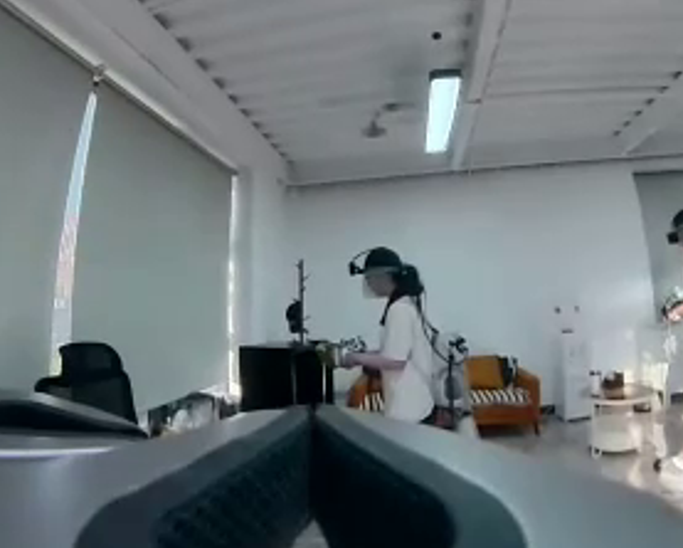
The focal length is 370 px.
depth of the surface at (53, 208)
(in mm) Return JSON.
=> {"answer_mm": 1599}
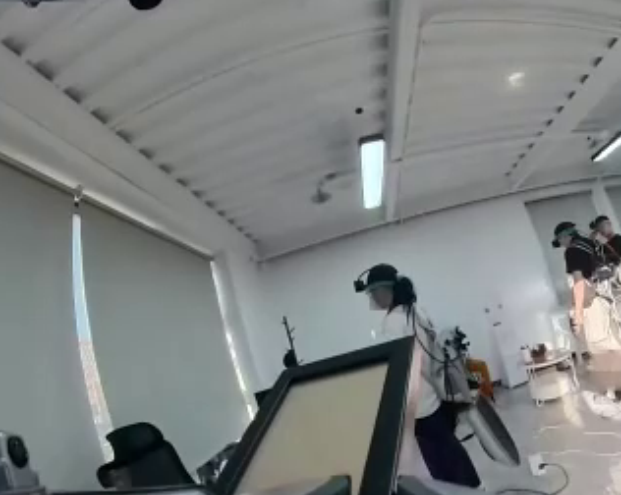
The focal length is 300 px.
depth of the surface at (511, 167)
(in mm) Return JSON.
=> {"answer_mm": 3870}
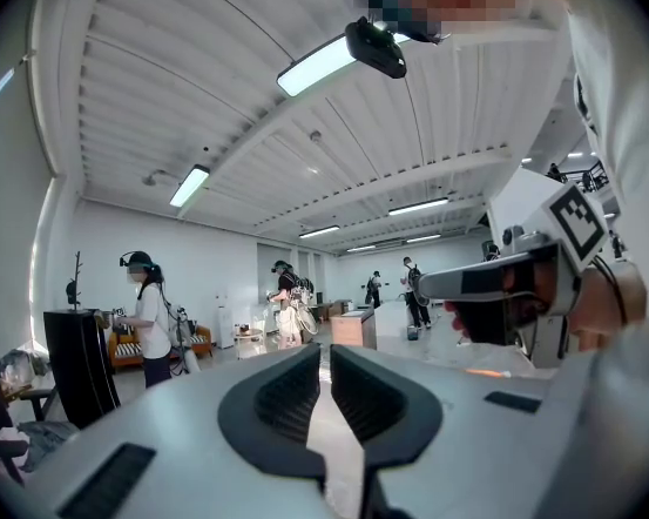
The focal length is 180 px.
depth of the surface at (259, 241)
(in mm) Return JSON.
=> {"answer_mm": 5120}
